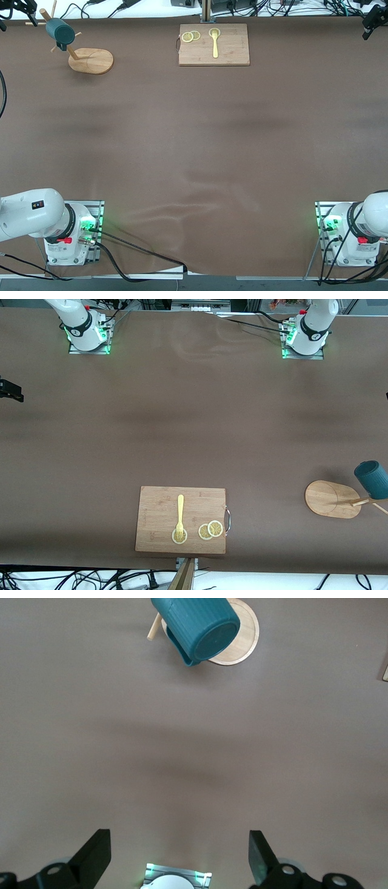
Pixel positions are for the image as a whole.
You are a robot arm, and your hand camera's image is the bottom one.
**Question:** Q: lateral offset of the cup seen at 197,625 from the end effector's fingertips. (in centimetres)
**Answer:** About 1.2 centimetres right.

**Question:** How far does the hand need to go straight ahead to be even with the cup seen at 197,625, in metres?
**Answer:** About 0.117 metres.

